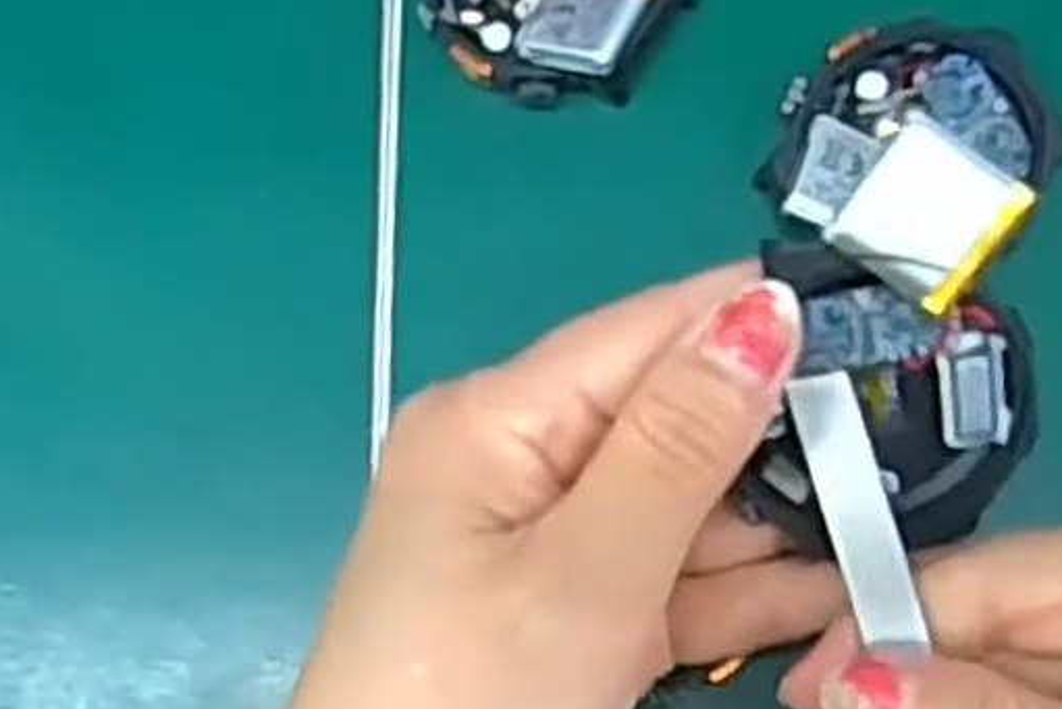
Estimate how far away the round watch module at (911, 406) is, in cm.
24.2
